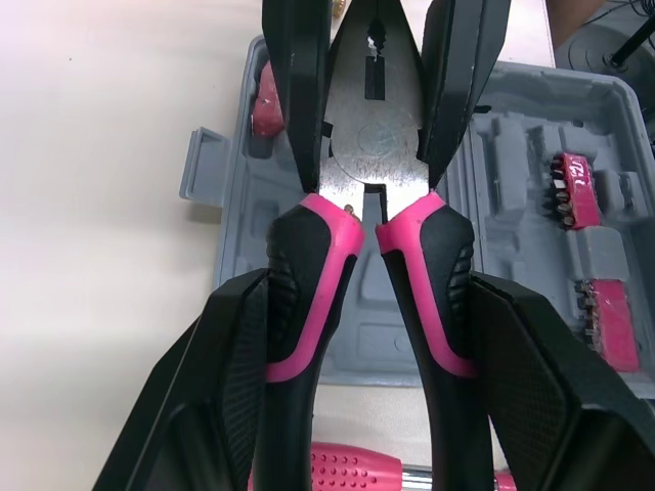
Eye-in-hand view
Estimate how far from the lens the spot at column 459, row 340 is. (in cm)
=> 8.1
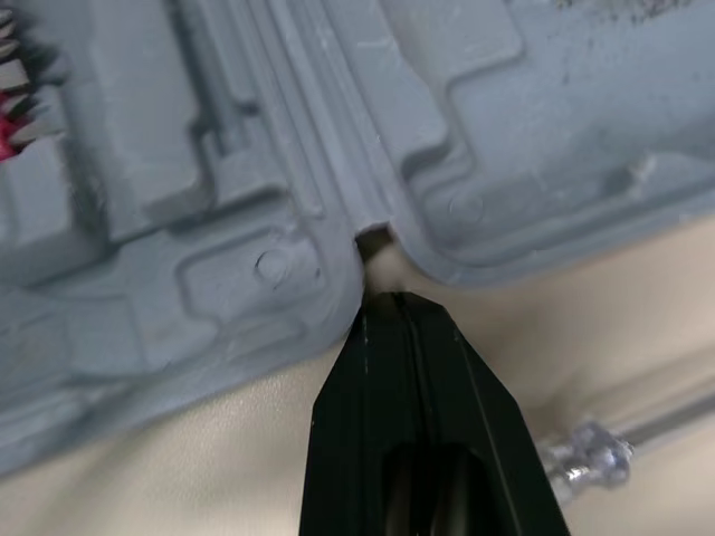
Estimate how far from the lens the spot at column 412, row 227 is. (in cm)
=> 8.7
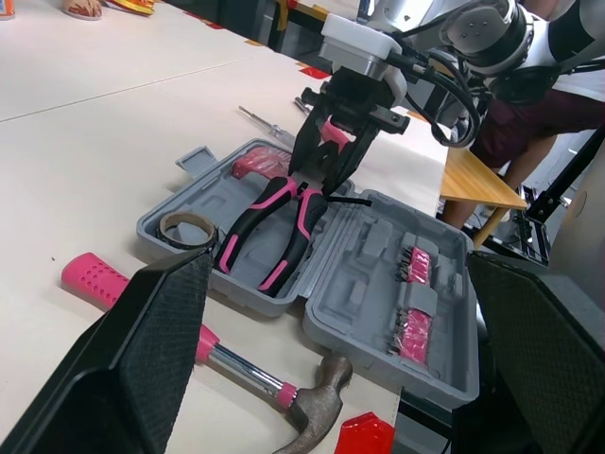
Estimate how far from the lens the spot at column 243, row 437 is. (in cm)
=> 17.8
